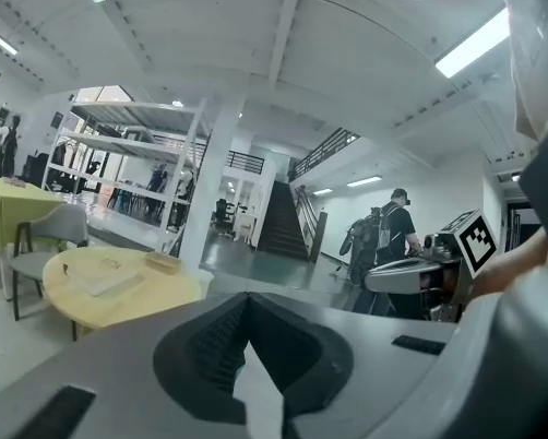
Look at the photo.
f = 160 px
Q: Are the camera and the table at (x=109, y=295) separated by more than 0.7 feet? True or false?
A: True
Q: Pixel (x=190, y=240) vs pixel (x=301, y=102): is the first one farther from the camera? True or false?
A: False
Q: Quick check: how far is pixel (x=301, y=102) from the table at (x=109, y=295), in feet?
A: About 9 feet
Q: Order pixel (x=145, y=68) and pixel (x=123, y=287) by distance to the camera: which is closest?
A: Pixel (x=123, y=287)
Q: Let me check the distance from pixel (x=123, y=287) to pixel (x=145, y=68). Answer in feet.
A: About 10 feet
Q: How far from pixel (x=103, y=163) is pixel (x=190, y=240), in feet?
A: About 22 feet
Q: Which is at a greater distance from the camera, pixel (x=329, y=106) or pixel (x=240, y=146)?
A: Pixel (x=240, y=146)
